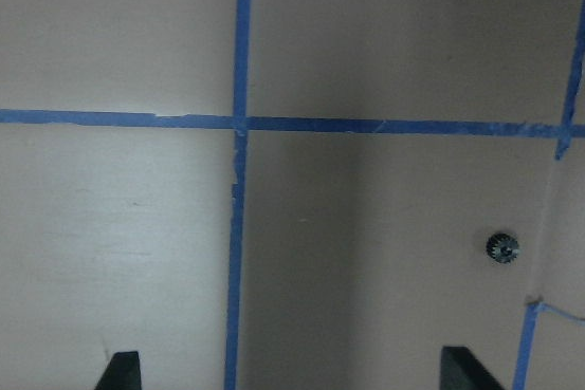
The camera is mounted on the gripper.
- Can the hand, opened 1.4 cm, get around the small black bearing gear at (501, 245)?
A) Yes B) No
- B)
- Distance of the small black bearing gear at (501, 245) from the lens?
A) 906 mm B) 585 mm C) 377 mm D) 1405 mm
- C)
